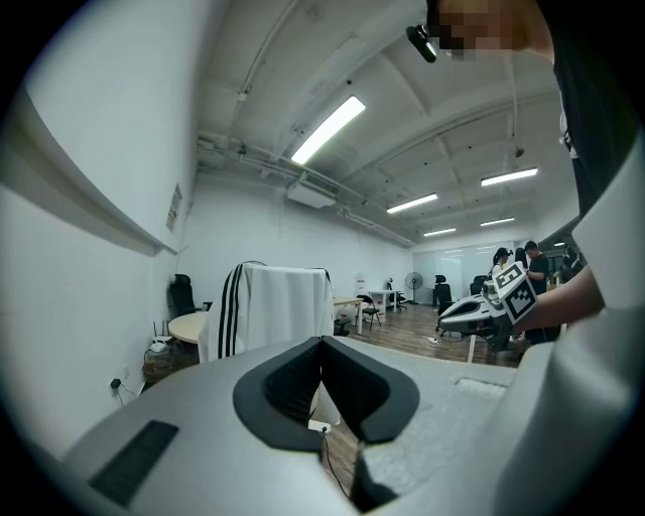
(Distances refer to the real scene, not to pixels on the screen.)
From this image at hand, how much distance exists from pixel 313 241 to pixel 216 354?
3408mm

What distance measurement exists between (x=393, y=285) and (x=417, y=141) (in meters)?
5.200

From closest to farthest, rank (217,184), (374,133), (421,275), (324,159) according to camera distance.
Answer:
(374,133) → (217,184) → (324,159) → (421,275)

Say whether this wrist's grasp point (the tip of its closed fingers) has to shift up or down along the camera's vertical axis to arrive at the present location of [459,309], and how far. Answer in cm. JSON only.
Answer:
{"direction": "down", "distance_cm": 5.8}

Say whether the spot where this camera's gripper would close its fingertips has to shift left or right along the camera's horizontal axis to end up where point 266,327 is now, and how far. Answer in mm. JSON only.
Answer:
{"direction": "left", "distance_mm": 149}

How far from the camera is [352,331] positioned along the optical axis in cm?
311.9

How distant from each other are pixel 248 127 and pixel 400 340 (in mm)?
4454

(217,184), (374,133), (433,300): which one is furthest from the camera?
(433,300)

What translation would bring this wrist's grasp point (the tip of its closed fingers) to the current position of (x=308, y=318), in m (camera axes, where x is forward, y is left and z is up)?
(0.324, 0.049, -0.124)

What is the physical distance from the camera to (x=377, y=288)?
515.4cm

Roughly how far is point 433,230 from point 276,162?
6.844 m

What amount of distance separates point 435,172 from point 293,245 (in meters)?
3.975

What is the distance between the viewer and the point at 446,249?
5.539m

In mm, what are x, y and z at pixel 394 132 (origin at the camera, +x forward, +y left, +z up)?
(2020, -1222, 2167)

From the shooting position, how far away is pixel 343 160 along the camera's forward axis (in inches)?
111.16

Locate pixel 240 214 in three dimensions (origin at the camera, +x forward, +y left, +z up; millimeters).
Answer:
(2622, 1560, 852)

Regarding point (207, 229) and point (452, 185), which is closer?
point (207, 229)

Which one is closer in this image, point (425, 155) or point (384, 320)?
point (425, 155)

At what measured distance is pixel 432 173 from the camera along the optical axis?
3094 millimetres

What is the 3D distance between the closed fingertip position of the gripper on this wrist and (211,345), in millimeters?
414

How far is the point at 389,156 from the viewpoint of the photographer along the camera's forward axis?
2471mm

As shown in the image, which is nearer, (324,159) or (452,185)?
(324,159)

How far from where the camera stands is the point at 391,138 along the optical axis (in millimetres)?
2153

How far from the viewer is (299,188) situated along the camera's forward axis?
2.829 m

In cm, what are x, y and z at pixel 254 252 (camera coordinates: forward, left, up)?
(274.5, 129.5, 12.6)

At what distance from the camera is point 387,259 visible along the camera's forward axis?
230.34 inches

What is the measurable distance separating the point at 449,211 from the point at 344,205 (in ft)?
14.500
